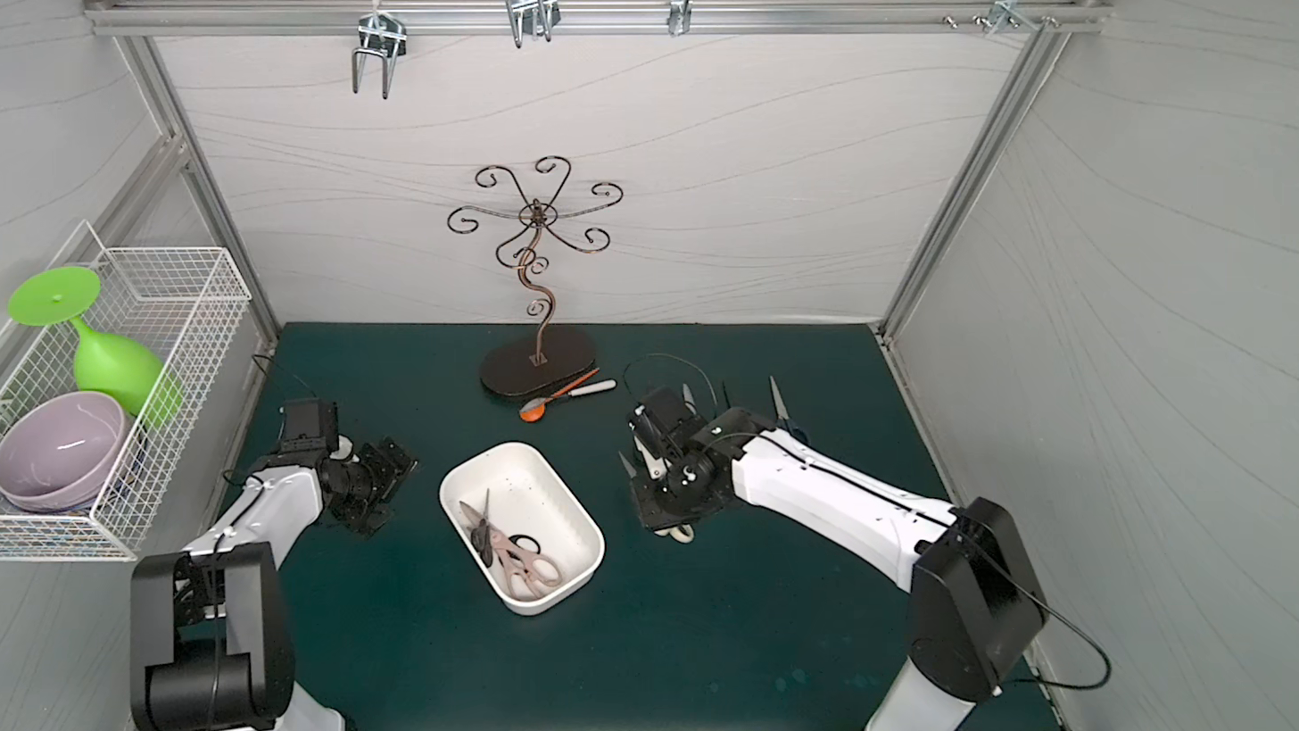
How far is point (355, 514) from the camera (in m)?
0.84
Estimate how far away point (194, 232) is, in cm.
102.2
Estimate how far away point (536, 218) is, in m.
0.94
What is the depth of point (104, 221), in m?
0.81
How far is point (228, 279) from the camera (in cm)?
78.6
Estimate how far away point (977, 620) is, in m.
0.46
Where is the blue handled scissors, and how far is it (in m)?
(781, 411), 1.115 m
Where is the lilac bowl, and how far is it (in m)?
(58, 449), 0.628 m
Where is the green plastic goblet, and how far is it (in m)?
(128, 370), 0.642 m
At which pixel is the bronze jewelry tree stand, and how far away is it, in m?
(547, 362), 1.165 m
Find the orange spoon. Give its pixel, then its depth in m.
(532, 411), 1.113 m
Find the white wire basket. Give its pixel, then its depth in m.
(68, 430), 0.624 m
